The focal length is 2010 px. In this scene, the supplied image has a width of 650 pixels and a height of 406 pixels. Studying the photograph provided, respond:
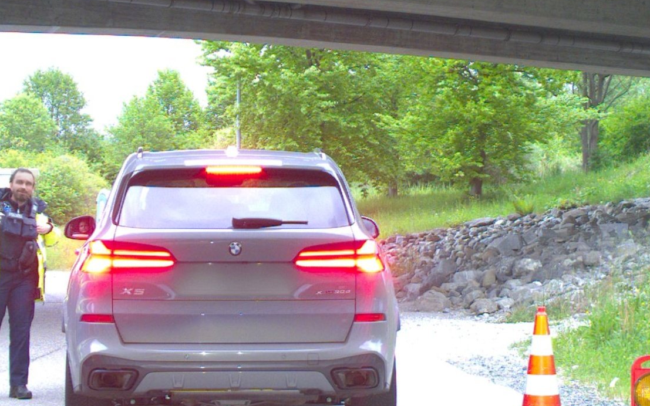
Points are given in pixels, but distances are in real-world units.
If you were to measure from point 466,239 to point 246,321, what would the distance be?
28.9 metres

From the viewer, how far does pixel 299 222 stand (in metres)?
11.7

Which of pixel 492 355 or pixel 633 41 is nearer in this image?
pixel 492 355

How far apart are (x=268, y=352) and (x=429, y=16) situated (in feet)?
87.8

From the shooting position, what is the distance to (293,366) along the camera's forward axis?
36.7ft

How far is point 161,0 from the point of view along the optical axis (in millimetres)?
34143

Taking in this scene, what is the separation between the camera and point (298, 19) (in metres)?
36.2

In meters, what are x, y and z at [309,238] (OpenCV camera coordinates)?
(-0.09, 0.20, 11.28)

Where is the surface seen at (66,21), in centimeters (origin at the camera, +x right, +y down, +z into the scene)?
(-433, -303, 3379)

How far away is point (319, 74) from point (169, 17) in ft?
50.2

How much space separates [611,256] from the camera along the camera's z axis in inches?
1128

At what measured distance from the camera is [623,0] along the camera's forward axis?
110 ft

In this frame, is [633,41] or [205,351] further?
[633,41]

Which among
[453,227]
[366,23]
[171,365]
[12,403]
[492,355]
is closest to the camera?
[171,365]

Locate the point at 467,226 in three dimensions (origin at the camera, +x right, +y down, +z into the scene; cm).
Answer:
(305, 49, 4306)

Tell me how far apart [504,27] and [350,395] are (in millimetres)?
27013

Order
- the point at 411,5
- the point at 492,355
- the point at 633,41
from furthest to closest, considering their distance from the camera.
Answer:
the point at 633,41, the point at 411,5, the point at 492,355

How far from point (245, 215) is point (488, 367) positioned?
23.5 ft

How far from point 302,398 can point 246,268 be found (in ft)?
2.62

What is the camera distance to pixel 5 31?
1348 inches

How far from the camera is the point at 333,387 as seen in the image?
1124cm

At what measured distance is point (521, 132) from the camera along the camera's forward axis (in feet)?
162

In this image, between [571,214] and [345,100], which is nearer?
[571,214]
